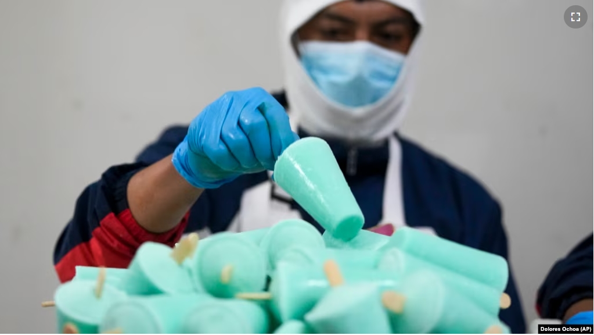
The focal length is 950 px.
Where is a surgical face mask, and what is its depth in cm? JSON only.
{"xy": [351, 70], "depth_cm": 142.4}
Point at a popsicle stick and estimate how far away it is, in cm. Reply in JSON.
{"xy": [254, 295], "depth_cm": 78.3}
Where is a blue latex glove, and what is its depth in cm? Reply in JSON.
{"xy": [233, 138], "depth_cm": 101.9}
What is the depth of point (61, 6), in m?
1.590
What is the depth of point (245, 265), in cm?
79.6
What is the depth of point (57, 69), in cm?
159.7
